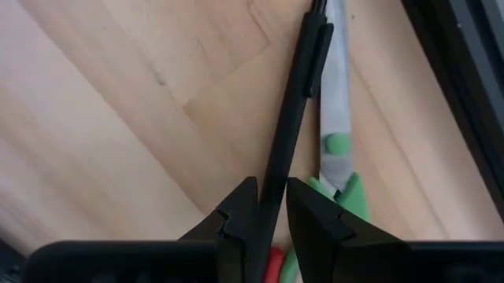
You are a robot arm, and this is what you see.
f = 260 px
Say whether the arm needs to shift left or right to align with the green-handled scissors at pixel [338, 168].
(A) left
(B) right
B

Across and up/down, how far is the black pen at pixel [295, 103] from where the TCP is pointing?
(A) 0.9 centimetres to the right, 3.4 centimetres down
(B) 0.9 centimetres to the right, 3.4 centimetres up
B

How much further along its pointing direction must the tool tip go to reach the level of the green-handled scissors at pixel [338, 168]?
0.9 centimetres.

